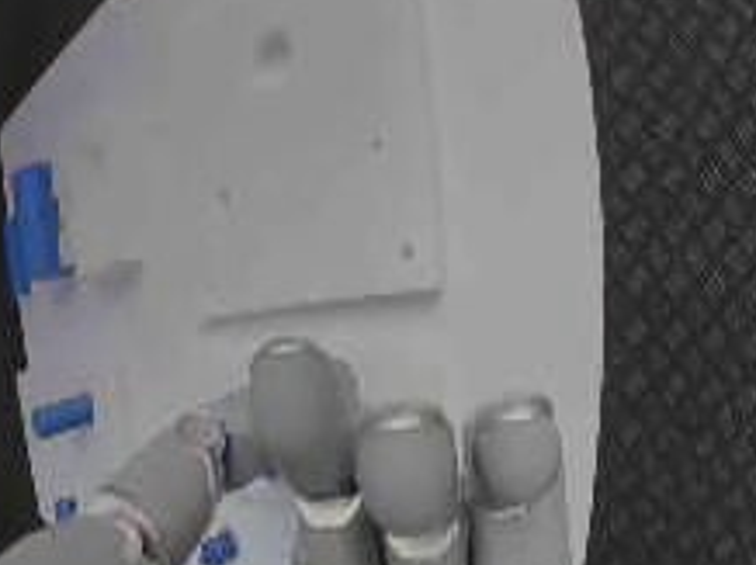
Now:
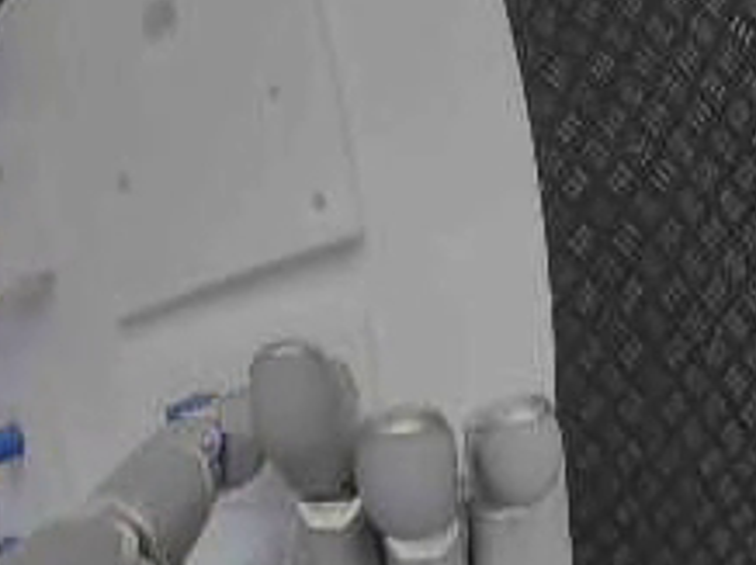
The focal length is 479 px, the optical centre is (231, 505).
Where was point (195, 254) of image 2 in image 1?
[286, 276]
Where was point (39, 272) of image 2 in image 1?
[127, 260]
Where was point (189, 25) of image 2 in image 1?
[298, 60]
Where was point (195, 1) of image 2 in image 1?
[306, 39]
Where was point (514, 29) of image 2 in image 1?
[598, 125]
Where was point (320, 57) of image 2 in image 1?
[420, 118]
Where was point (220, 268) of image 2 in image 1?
[307, 294]
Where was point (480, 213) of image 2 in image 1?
[548, 289]
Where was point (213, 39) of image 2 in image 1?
[320, 79]
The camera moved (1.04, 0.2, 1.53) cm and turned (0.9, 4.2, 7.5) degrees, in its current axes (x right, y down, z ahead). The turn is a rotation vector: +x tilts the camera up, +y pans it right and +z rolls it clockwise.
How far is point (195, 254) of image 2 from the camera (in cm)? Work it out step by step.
Same point in image 1: (286, 276)
Lens distortion: too large to triangulate
Depth by eye ≈ 14.9 cm
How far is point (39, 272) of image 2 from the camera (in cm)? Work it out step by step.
Same point in image 1: (127, 260)
Lens distortion: too large to triangulate
Depth by eye ≈ 19.7 cm
